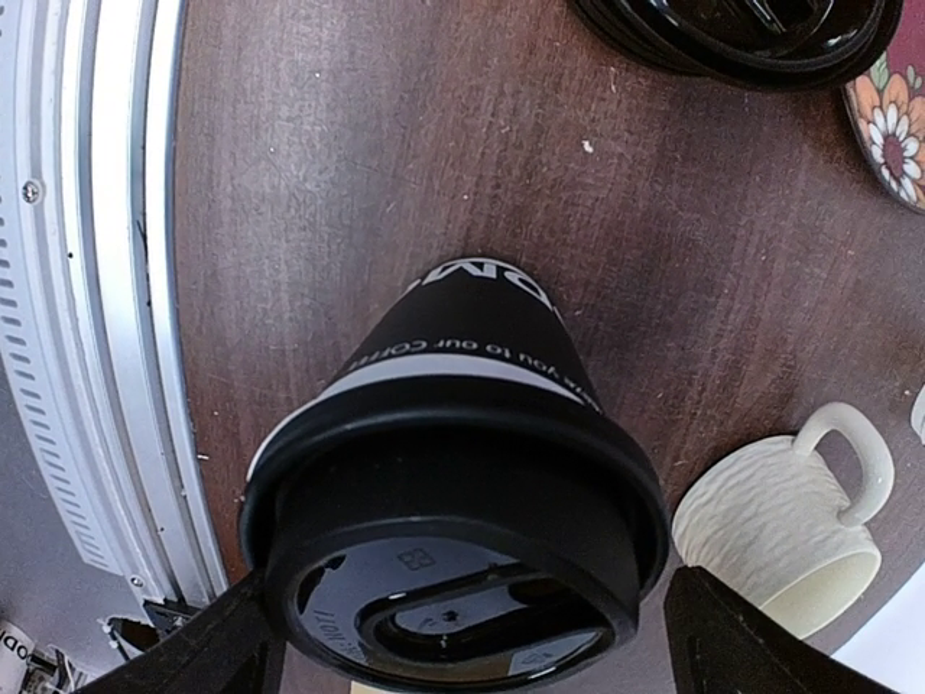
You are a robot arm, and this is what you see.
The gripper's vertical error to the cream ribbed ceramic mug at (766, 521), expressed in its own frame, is 66 mm down.
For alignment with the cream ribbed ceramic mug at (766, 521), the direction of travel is right.
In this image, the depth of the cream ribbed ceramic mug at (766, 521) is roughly 191 mm.
